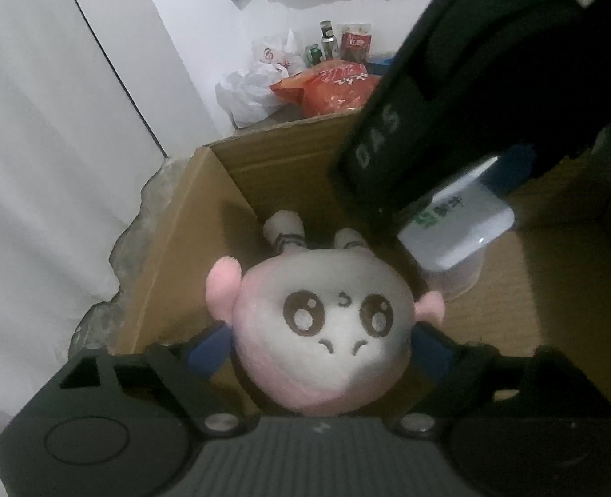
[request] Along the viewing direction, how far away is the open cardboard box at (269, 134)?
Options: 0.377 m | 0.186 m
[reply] 0.186 m
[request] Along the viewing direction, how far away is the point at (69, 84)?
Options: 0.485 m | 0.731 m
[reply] 0.731 m
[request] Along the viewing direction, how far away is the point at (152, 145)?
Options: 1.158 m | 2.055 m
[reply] 1.158 m
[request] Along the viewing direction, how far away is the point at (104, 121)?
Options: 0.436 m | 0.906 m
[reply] 0.906 m
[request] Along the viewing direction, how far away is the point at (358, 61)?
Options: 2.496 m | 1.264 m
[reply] 1.264 m
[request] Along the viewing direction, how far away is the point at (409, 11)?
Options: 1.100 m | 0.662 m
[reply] 1.100 m
